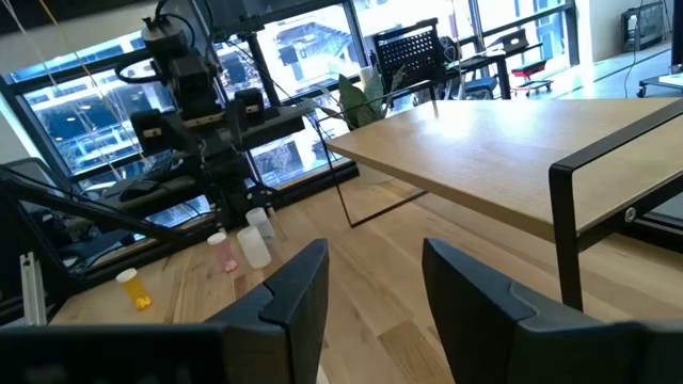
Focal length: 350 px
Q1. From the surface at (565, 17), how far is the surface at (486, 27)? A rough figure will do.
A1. 40 inches

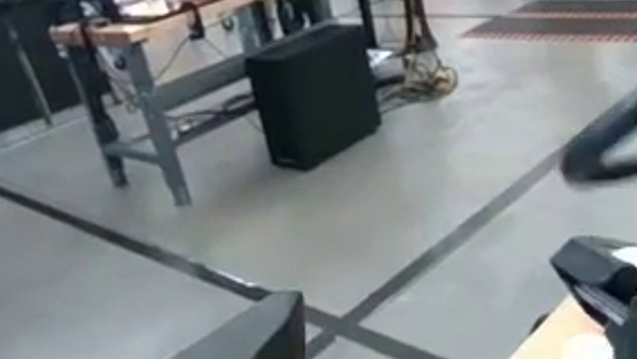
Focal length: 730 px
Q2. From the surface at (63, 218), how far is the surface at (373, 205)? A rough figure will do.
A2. 60 inches

